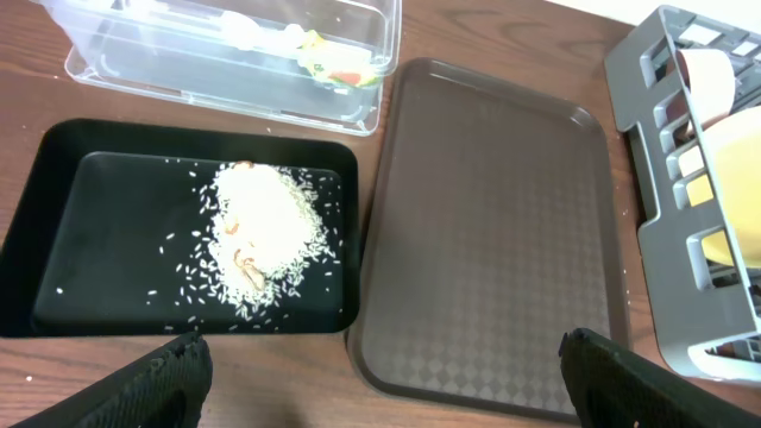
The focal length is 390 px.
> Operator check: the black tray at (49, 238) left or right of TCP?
left
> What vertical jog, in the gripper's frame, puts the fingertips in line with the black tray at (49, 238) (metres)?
down: 0.087 metres
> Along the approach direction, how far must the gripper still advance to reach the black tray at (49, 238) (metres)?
0.209 metres
